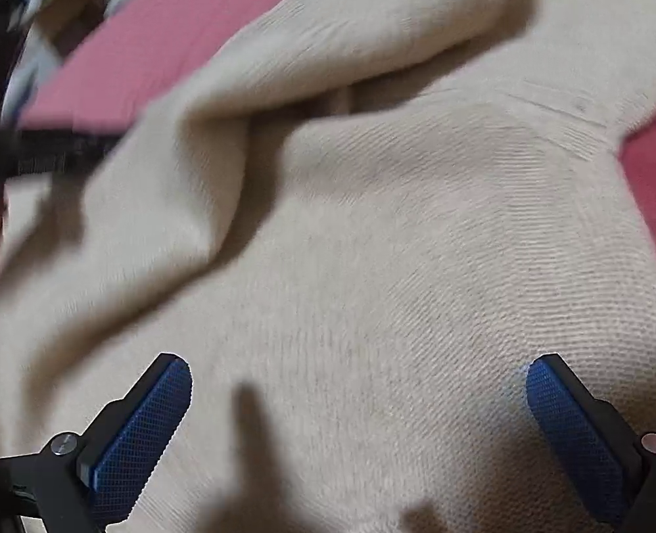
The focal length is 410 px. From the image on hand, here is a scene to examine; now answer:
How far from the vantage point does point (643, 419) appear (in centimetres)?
7.7

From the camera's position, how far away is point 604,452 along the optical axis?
59mm

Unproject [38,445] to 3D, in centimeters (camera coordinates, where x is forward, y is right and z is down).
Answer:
(15.8, -15.3, 9.5)

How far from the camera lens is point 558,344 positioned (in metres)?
0.099

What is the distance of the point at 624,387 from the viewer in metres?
0.084

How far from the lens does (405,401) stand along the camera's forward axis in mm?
111

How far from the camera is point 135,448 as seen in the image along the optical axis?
0.251 feet

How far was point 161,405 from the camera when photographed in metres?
0.091

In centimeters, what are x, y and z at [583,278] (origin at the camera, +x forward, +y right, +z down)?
(10.4, 7.6, 0.4)

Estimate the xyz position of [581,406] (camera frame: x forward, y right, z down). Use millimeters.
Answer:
(70, 53, 31)

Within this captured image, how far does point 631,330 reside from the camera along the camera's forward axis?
90mm

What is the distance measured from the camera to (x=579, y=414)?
0.069 meters
